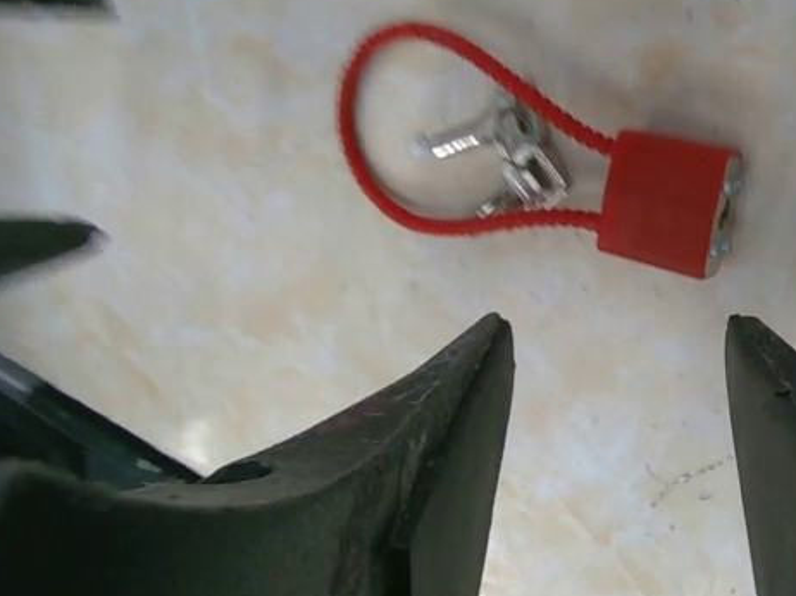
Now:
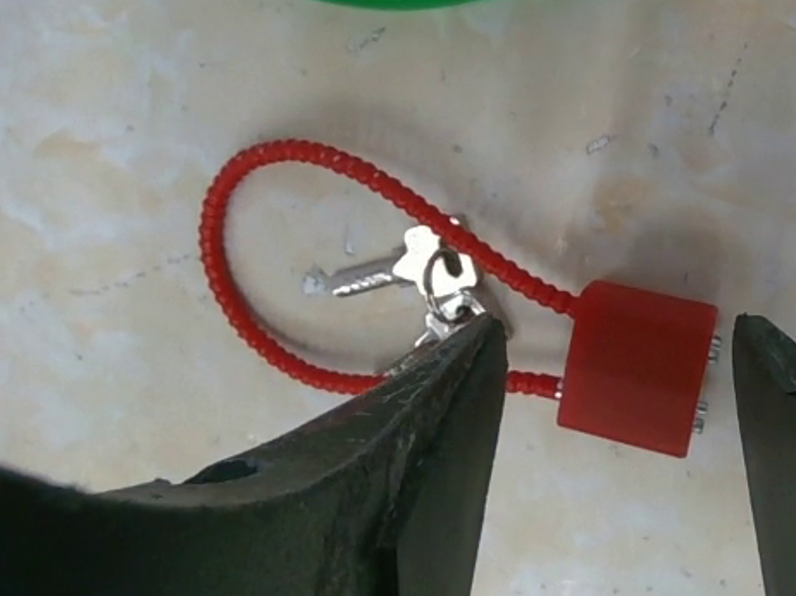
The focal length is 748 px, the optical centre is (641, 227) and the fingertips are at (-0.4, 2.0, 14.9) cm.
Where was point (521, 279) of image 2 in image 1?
[575, 130]
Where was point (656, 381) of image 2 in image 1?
[680, 212]
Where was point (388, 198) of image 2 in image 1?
[477, 69]
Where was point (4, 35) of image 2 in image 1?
out of view
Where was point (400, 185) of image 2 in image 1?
[481, 50]
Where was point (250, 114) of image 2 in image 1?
[376, 8]
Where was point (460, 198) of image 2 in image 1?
[532, 65]
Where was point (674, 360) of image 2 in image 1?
[693, 189]
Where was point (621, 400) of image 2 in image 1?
[648, 226]
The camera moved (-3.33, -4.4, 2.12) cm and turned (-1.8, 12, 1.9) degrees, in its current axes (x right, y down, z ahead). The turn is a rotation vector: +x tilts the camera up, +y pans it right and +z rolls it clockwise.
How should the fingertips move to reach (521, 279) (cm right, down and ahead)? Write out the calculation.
Same point in image 1: (575, 130)
Lens distortion: small
Without the rotation = (575, 130) rotated by (1.8, -12, -1.9) degrees = (407, 106)
Disparity in y = 106 - 279 = -173 px
Pixels from centre = 106 - 227 = -121 px
Depth = (focal length · move down - pixels from centre · move ahead) / disparity = (748 · (-4.4) - (-121) · 2.12) / (-173) = (-3291.2 - (-256.52)) / (-173) = -3034.68 / (-173) = 17.5 cm
Right of the camera = (x - centre x) · depth / focal length = (521 - 641) · 17.5 / 748 = -2.8 cm
Down from the camera = (y - centre y) · depth / focal length = (279 - 227) · 17.5 / 748 = 1.2 cm
From the fingertips = (right, down, depth) - fingertips = (-2.8, 1.2, 17.5) - (-0.4, 2.0, 14.9) = (-2.4, -0.8, 2.6) cm
If I closed now, would that point be between the fingertips? no
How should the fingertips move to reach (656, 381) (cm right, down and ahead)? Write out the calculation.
Same point in image 1: (680, 212)
Lens distortion: small
Without the rotation = (680, 212) rotated by (1.8, -12, -1.9) degrees = (521, 189)
Disparity in y = 189 - 381 = -192 px
Pixels from centre = 189 - 227 = -38 px
Depth = (focal length · move down - pixels from centre · move ahead) / disparity = (748 · (-4.4) - (-38) · 2.12) / (-192) = (-3291.2 - (-80.56)) / (-192) = -3210.64 / (-192) = 16.7 cm
Right of the camera = (x - centre x) · depth / focal length = (656 - 641) · 16.7 / 748 = 0.3 cm
Down from the camera = (y - centre y) · depth / focal length = (381 - 227) · 16.7 / 748 = 3.4 cm
From the fingertips = (right, down, depth) - fingertips = (0.3, 3.4, 16.7) - (-0.4, 2.0, 14.9) = (0.7, 1.4, 1.8) cm
If I closed now, would that point be between the fingertips? no
